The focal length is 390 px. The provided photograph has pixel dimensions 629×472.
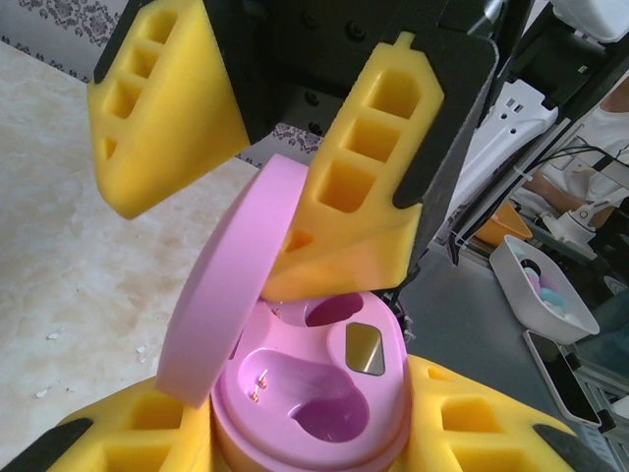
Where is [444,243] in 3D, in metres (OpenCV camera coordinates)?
(0.293, 0.009, 0.826)

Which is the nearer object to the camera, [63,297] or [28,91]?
[63,297]

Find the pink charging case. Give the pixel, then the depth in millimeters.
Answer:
[295,447], 61 millimeters

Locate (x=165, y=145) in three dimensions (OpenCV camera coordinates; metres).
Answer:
(-0.042, -0.028, 0.113)

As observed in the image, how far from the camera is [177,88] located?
10.9cm

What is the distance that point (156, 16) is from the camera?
11.0 cm

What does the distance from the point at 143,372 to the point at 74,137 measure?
1.200 ft

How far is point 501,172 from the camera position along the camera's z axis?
2.416ft

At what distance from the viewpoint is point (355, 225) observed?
8.0cm

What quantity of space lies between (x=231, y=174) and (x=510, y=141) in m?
0.423

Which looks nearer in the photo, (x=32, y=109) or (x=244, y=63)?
(x=244, y=63)

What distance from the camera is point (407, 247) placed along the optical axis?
0.280 feet

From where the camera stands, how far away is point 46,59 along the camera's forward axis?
70.2 centimetres

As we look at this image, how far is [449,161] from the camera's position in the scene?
0.081 m

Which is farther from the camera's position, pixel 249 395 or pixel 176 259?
pixel 176 259

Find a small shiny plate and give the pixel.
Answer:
(364,349)

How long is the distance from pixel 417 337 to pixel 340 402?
20.60 inches

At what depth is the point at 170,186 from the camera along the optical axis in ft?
0.401

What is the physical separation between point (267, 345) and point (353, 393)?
1.9cm
